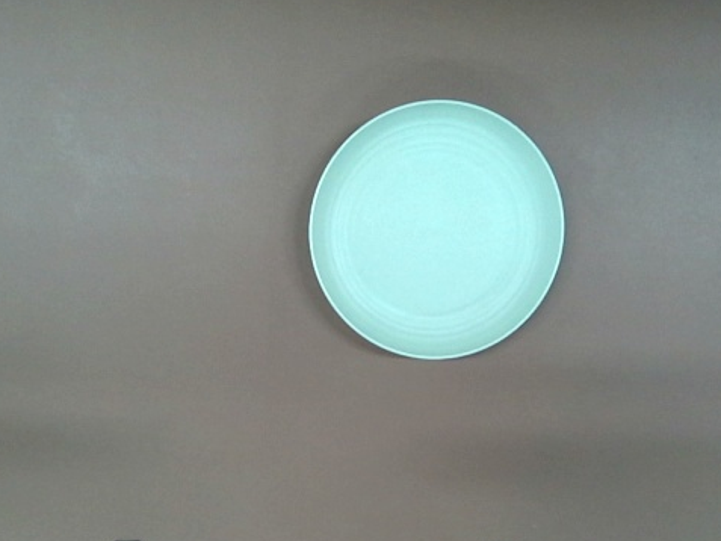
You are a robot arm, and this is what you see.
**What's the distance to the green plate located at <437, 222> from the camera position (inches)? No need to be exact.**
21

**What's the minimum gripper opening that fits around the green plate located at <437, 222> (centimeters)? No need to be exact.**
23

